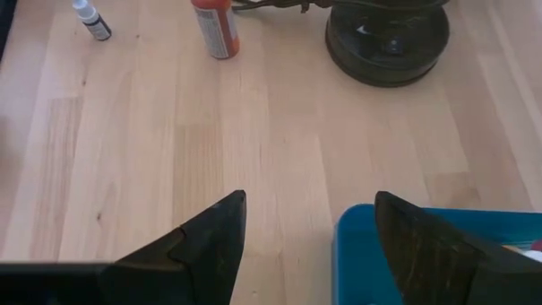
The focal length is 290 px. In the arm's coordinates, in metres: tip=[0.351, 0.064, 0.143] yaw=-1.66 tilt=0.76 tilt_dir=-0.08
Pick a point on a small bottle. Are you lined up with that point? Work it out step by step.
Small bottle: pixel (221, 26)
Going straight down, the gripper lands at: (299, 251)
Gap right in the image ≈ -0.071 m
Gap up in the image ≈ 0.196 m
Image right, in the arm's axes = (cos(yaw), sin(yaw)) = (cos(-1.66), sin(-1.66)) = (-0.089, -0.996)
Image up, in the arm's axes = (-sin(yaw), cos(yaw)) = (0.996, -0.089)
Move = gap right × image right + gap up × image up = -0.071 × (-0.089, -0.996) + 0.196 × (0.996, -0.089) = (0.202, 0.053) m
Target = tip + move = (0.351, 0.064) + (0.202, 0.053) = (0.553, 0.117) m
Length of the move = √(0.202² + 0.053²) = 0.209 m
Lined up (within 0.02 m)? 0.209 ≥ 0.02, so no
